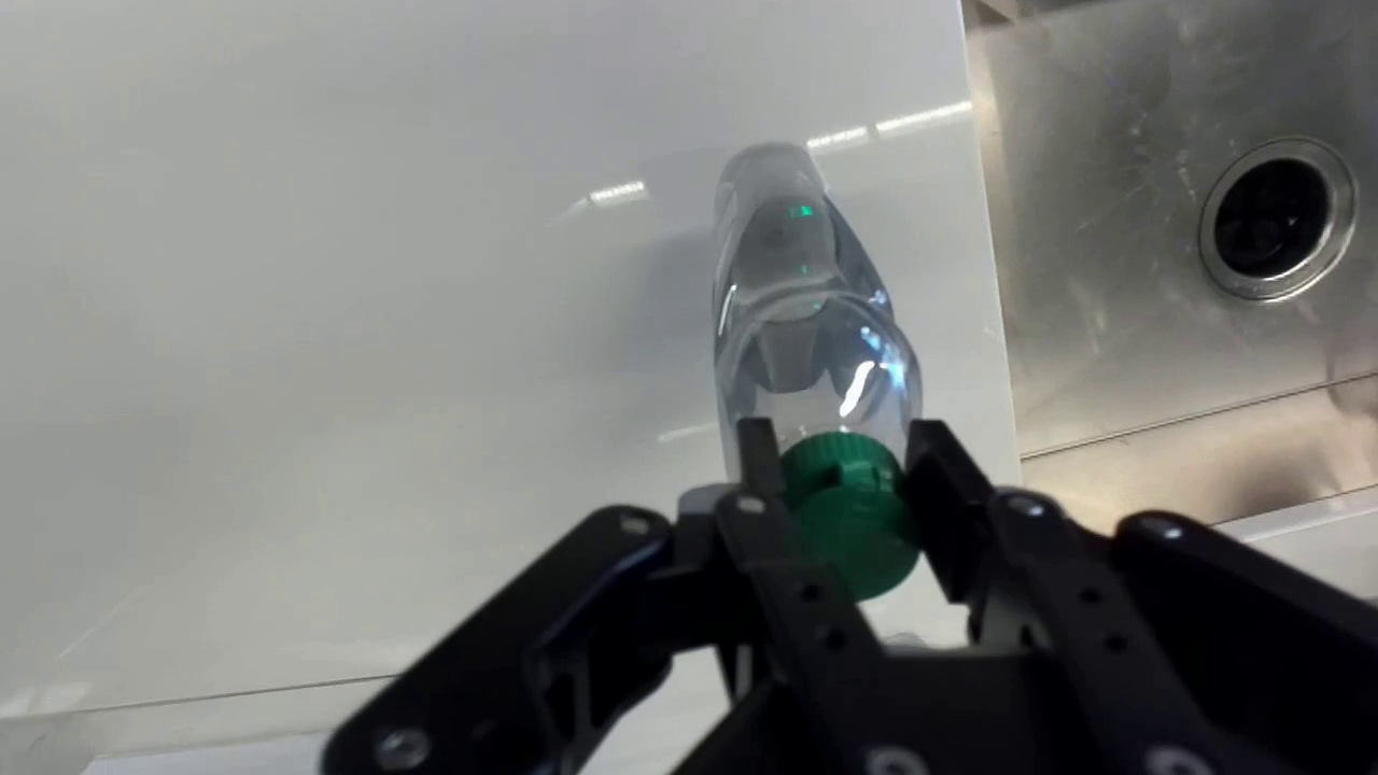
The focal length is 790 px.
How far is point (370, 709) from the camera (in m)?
0.084
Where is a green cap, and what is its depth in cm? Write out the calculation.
Pixel: (840, 464)
Opposite edges: (831, 433), (869, 598)
Span in pixels = √((869 − 831)² + (598 − 433)²) = 169 px
True span ≈ 3.4 cm
Depth = focal length × true span / span in pixels = 790 × 3.4 / 169 = 15.9 cm
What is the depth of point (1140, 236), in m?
0.586
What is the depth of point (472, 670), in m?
0.089
